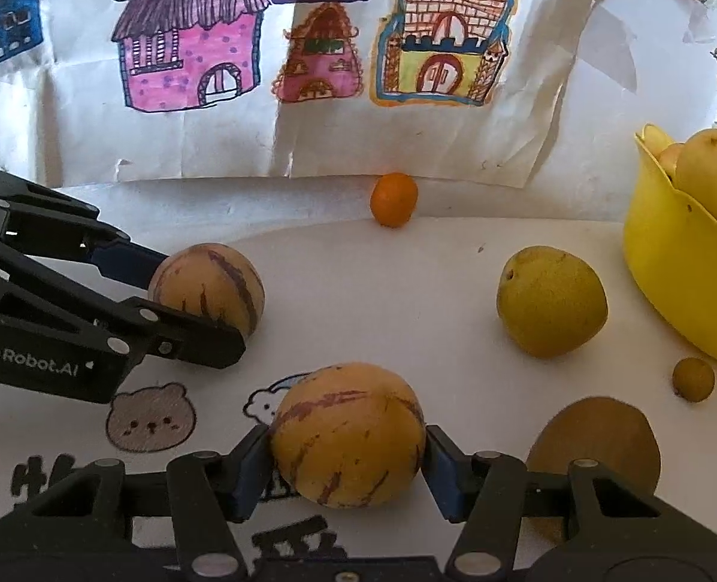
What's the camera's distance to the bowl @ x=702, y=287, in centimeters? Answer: 21.1 cm.
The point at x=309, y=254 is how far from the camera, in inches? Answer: 10.0 in.
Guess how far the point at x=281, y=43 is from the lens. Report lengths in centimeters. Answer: 20.1 cm.
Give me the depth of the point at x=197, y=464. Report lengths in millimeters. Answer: 84 mm.
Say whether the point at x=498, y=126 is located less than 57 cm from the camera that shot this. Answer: Yes.
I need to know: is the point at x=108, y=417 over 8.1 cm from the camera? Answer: Yes.
